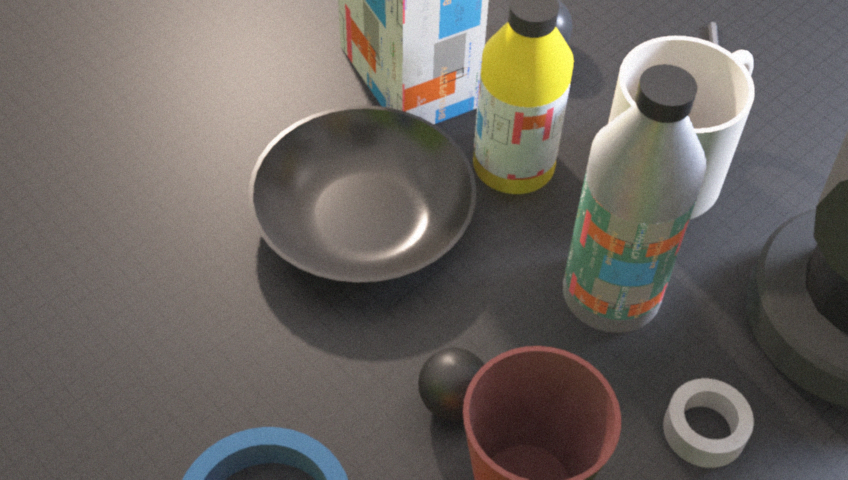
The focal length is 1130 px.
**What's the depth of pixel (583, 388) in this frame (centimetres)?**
Around 60.8 cm

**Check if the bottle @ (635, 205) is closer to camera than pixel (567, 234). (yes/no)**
Yes

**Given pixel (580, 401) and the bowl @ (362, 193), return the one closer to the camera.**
Pixel (580, 401)

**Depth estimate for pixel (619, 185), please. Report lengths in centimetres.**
Around 61.3 cm

